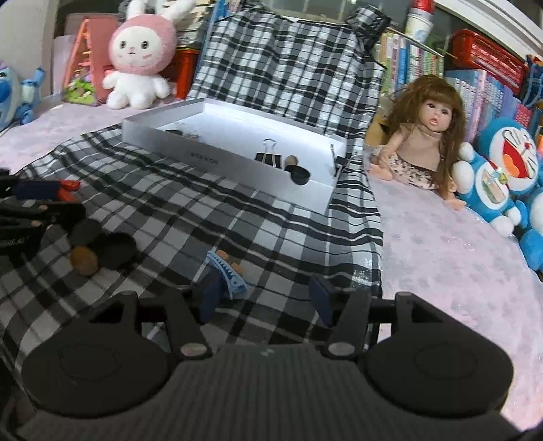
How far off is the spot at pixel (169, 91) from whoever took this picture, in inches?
20.5
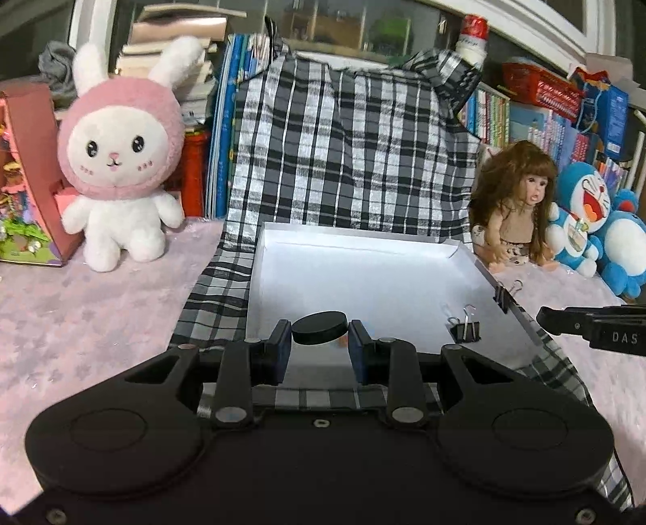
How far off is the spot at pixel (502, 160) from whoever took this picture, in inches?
17.4
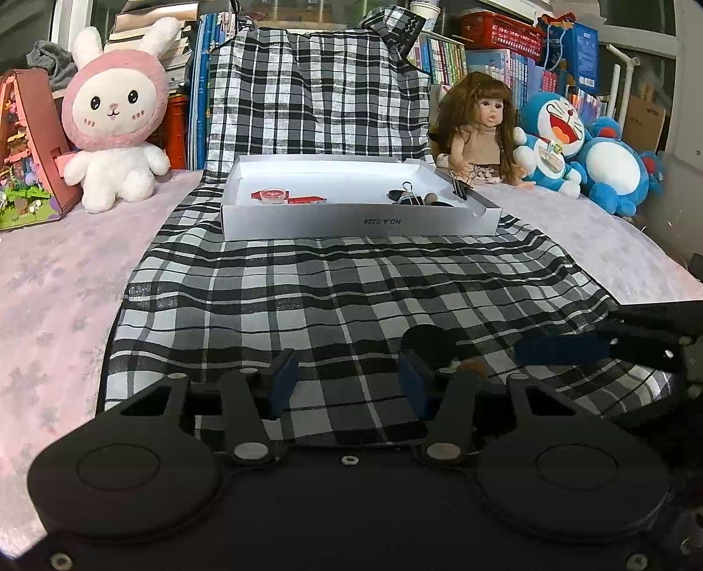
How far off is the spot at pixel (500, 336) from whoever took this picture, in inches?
8.2
